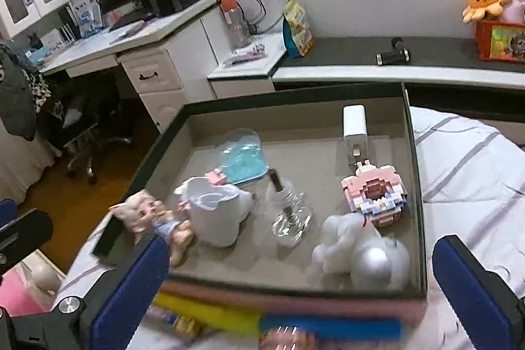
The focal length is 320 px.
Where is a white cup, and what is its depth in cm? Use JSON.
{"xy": [215, 212], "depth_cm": 25.7}
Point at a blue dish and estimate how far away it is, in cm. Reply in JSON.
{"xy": [244, 156], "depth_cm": 34.4}
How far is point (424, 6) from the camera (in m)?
1.152
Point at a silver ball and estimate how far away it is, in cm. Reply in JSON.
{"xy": [379, 261], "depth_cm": 19.6}
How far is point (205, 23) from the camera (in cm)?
126.6
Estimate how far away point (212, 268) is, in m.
0.270
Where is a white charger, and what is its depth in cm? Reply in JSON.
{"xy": [355, 123], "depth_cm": 31.6}
